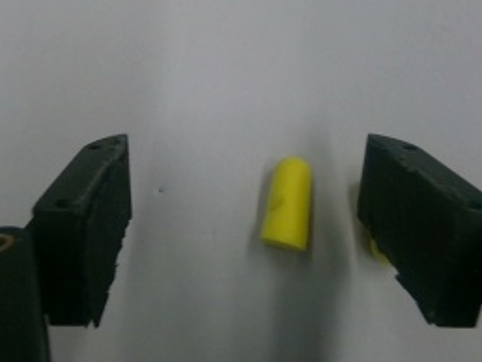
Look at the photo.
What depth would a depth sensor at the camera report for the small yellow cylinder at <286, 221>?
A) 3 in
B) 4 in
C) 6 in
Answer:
B) 4 in
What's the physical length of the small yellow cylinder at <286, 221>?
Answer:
1 in.
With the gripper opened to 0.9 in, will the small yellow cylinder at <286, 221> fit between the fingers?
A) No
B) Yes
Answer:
B) Yes
